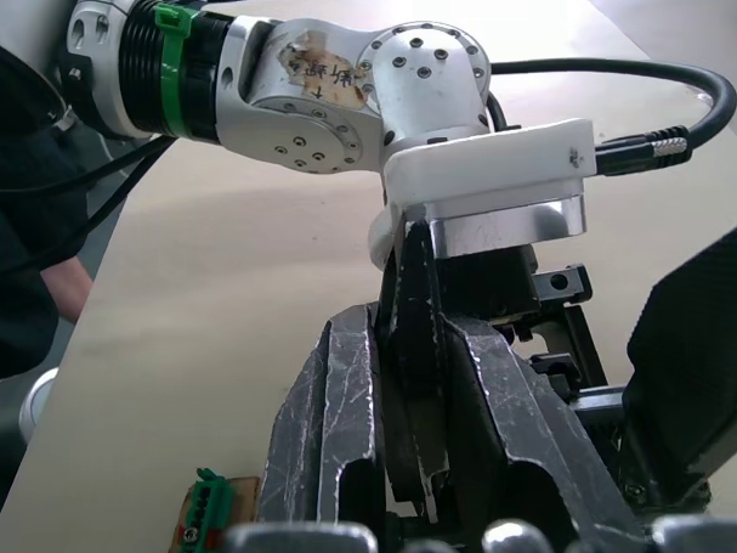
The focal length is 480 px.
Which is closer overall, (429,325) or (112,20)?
(429,325)

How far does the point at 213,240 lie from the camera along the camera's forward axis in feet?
0.903

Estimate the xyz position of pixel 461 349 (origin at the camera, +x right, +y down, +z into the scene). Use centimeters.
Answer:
(1.5, 1.2, 7.8)

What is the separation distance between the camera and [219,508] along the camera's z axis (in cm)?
16.7

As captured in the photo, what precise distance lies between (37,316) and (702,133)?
2.991ft

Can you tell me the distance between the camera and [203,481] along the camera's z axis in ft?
0.572

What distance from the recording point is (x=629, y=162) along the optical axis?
110 millimetres

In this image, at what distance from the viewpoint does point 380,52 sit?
0.627 ft

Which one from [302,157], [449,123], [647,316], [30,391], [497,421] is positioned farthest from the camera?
[30,391]

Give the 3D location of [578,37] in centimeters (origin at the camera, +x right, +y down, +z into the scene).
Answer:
(16.7, -19.0, 37.1)

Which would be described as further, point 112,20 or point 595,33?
point 595,33

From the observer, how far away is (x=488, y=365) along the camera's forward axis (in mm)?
72

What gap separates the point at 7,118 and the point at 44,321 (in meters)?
0.703

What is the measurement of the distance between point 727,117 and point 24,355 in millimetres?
893

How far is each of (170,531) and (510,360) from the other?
158 mm

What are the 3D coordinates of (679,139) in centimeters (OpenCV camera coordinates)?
(7.3, -3.2, 11.0)

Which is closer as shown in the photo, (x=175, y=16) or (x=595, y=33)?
(x=175, y=16)

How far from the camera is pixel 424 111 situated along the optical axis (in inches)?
7.00

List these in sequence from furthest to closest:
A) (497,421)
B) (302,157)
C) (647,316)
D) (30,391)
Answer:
(30,391) > (302,157) > (647,316) > (497,421)

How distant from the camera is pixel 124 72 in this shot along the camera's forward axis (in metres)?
0.198

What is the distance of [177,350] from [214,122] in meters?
0.107

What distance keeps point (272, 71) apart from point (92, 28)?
0.074m

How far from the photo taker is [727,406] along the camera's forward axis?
0.082m
